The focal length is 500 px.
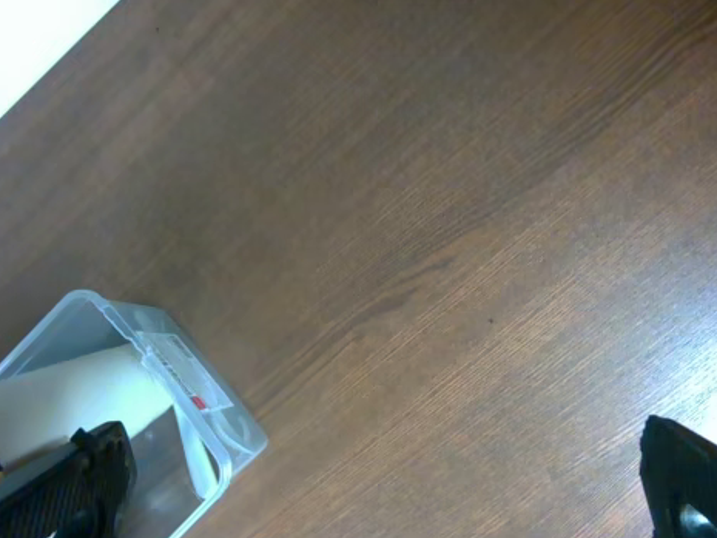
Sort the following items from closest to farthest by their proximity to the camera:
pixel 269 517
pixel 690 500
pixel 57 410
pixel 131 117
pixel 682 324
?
pixel 690 500 < pixel 57 410 < pixel 682 324 < pixel 269 517 < pixel 131 117

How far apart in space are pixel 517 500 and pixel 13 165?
22.55 inches

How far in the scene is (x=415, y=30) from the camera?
43.9 centimetres

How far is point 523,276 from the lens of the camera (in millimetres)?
398

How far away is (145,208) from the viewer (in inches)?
18.89

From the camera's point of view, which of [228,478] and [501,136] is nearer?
[228,478]

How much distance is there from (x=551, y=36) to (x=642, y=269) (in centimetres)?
20.7

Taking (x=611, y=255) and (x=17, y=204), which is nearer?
(x=611, y=255)

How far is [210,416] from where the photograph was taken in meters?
0.358

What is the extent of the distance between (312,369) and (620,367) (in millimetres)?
246

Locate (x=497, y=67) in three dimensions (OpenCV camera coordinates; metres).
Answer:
(0.118, -0.172, 0.419)

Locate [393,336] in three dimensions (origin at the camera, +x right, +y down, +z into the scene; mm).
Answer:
(30, 56, 416)

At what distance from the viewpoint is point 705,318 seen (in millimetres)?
365

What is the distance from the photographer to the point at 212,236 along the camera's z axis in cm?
46.2

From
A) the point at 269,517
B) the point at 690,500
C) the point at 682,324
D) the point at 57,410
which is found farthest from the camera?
the point at 269,517

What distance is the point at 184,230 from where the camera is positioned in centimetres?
46.9

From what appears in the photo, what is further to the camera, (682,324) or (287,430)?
(287,430)

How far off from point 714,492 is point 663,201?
1.209 feet

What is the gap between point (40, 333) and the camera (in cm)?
37.5

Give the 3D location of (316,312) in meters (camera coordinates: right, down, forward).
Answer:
(-0.035, 0.037, 0.433)

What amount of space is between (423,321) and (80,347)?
289mm

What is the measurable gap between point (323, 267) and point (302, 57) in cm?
19.6

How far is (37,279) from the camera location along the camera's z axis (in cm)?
49.9
